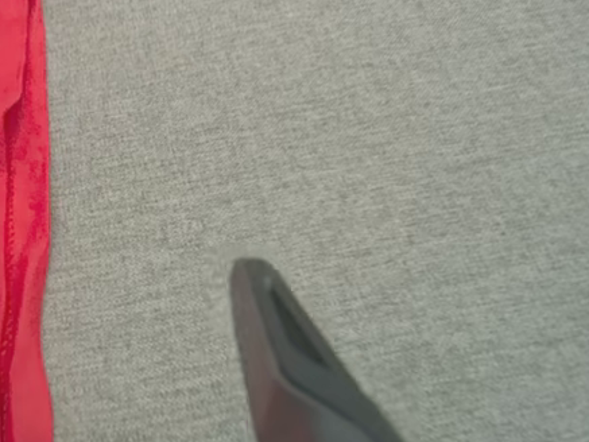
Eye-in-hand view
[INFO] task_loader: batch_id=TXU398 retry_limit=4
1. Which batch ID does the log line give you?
TXU398
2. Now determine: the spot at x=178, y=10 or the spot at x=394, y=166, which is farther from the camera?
The spot at x=178, y=10
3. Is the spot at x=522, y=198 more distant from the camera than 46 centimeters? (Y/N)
N
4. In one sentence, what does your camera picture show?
It shows a dark gripper finger over a grey textile surface, with red fabric along the left edge.
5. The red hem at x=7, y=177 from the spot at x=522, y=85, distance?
14.8 centimeters
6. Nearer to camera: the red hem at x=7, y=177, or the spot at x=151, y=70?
The red hem at x=7, y=177
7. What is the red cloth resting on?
The red cloth is on the grey fabric surface.
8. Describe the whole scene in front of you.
A grey woven fabric surface fills most of the view. A piece of bright red cloth with a stitched edge runs along the left side. A dark, pointed gripper finger reaches up from the bottom, slightly blurred.
